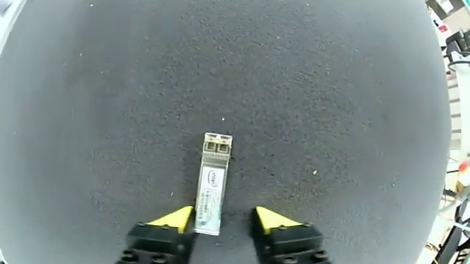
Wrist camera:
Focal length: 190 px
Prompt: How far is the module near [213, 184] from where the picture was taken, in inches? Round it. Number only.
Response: 4

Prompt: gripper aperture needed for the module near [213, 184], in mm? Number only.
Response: 13

